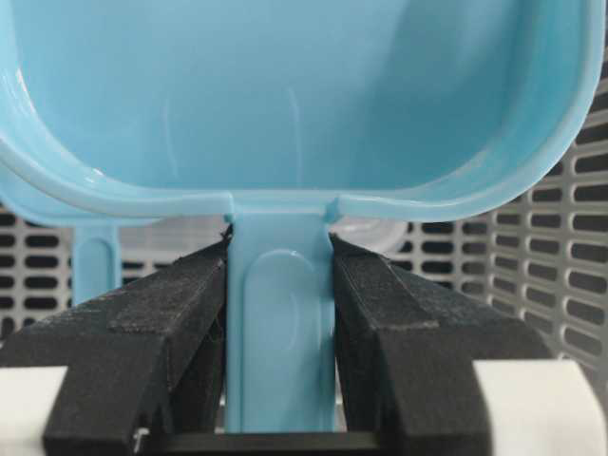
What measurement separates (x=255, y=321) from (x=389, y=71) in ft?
0.281

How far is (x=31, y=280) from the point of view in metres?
0.402

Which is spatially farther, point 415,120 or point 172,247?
point 172,247

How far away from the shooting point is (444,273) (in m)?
0.416

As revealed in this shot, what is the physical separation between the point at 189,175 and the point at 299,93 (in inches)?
1.56

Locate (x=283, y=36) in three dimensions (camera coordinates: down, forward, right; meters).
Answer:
(-0.054, 0.173, -0.003)

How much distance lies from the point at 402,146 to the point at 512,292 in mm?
235

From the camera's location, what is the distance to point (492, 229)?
398 millimetres

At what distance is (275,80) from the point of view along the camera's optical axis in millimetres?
174

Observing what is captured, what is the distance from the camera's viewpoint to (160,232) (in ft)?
1.201

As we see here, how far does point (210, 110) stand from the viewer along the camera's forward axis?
0.571 feet

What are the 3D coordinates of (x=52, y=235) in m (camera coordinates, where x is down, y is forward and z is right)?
(0.007, 0.399, -0.159)

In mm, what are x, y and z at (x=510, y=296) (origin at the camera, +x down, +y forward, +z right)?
(45, 372, 134)

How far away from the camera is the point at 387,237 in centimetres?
38.0

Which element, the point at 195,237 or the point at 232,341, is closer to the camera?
the point at 232,341

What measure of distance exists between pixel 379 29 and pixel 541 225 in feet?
0.722

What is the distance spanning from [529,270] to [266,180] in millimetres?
239

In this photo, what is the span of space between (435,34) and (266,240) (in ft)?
0.276

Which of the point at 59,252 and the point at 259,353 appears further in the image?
the point at 59,252

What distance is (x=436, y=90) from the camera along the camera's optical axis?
0.573ft

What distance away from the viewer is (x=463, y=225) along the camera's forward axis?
0.423 meters
